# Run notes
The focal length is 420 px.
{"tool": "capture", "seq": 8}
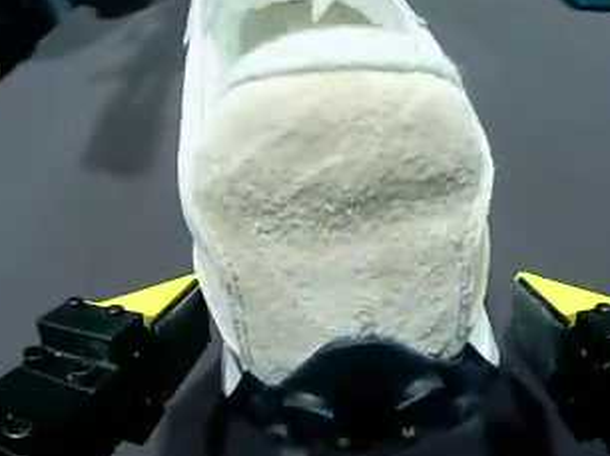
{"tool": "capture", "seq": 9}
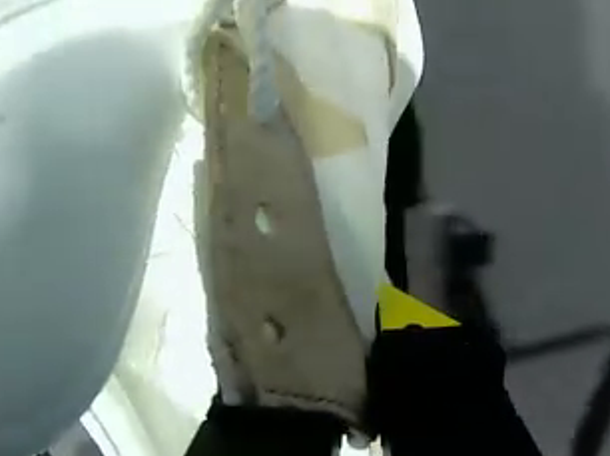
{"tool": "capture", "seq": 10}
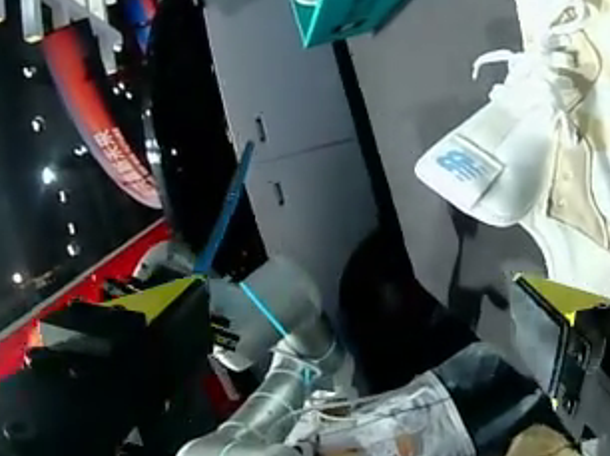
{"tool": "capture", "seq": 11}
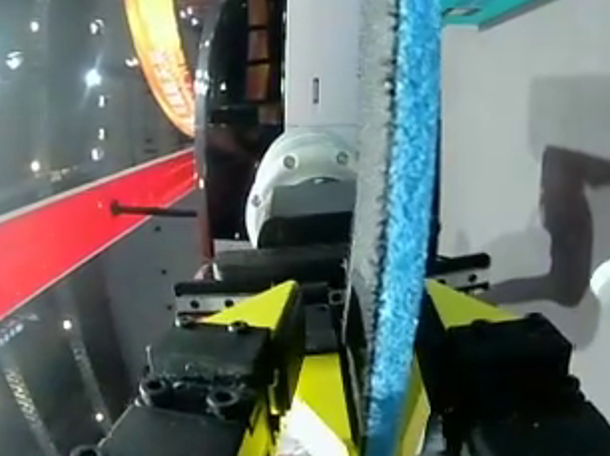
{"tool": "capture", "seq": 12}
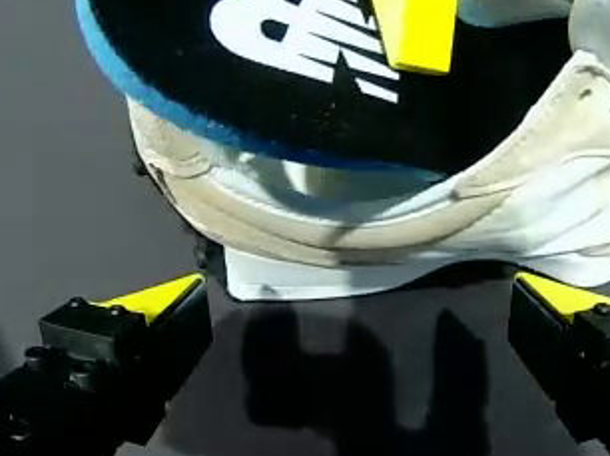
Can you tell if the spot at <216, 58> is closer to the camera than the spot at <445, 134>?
Yes.
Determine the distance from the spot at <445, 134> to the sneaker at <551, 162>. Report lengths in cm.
2.9 cm.
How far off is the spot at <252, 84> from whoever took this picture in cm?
6.4 cm.
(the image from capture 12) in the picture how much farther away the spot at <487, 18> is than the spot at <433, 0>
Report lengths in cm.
3.5 cm.
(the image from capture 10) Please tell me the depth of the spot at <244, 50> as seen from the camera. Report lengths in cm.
251.1 cm.
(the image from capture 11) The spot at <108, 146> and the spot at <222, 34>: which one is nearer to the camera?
The spot at <222, 34>.
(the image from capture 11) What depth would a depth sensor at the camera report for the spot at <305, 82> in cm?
244.8 cm.
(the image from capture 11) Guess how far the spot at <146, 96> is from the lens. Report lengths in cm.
623.4 cm.
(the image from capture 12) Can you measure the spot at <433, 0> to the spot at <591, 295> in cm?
8.4 cm.
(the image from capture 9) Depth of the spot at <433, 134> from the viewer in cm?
18.8 cm.
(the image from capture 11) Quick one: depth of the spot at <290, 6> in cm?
231.8 cm.
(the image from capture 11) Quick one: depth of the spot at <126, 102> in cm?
611.3 cm.
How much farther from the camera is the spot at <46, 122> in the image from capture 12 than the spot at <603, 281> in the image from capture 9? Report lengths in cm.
3.4 cm.
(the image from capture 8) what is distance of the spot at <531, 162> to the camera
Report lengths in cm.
19.1 cm.
